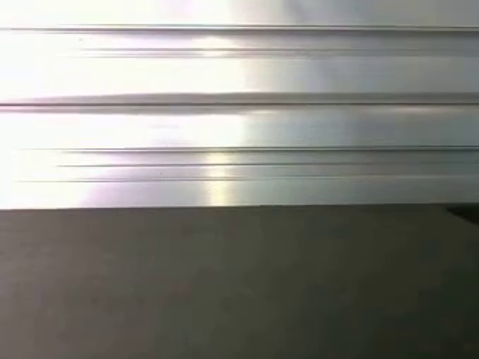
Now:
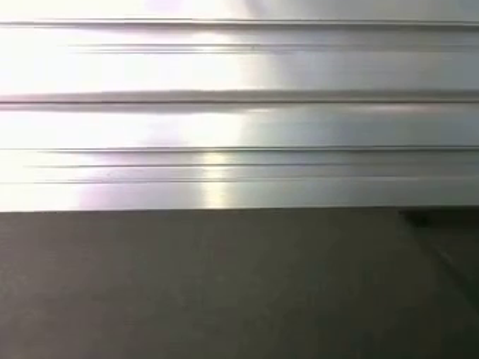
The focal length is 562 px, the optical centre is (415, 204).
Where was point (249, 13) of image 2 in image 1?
[284, 19]
